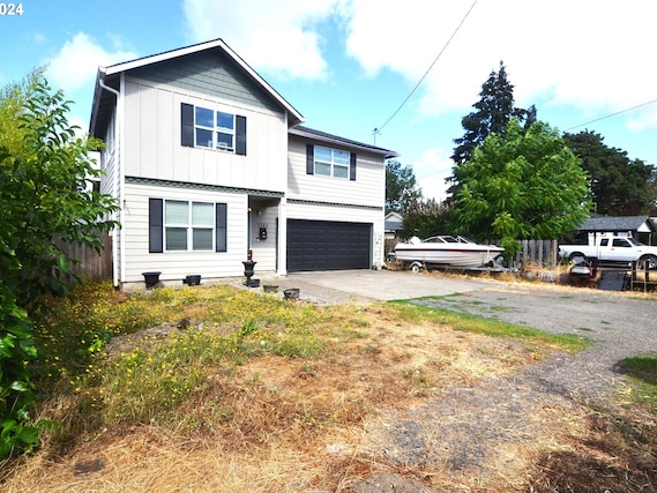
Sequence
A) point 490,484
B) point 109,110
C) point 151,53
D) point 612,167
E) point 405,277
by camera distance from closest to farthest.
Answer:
point 490,484
point 151,53
point 109,110
point 405,277
point 612,167

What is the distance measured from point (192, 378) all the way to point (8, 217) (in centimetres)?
201

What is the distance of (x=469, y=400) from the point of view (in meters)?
3.33

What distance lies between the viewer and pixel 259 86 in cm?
1142

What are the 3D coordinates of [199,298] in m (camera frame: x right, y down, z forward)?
(-2.77, 1.12, 7.97)

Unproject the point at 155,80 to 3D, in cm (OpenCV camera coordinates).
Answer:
(-458, -442, 986)

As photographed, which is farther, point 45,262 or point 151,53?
point 151,53

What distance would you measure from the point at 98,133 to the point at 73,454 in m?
14.3

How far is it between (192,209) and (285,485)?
31.2ft

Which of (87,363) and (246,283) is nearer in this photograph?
(87,363)

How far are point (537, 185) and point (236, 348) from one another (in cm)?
1595

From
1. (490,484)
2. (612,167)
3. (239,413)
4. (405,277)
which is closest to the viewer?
(490,484)

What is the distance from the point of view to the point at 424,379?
374cm

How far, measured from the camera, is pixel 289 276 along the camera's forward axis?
1301cm

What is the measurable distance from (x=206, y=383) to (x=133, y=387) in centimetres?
57

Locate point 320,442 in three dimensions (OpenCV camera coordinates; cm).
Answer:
(-5, 138, 257)

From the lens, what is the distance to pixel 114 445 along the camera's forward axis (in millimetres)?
2507

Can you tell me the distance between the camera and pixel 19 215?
10.6 ft

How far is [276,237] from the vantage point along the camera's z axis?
42.8ft

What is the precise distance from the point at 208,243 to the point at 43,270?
7.56 metres

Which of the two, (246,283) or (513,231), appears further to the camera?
(513,231)

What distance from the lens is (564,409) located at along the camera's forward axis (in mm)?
3150

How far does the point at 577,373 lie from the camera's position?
4079mm
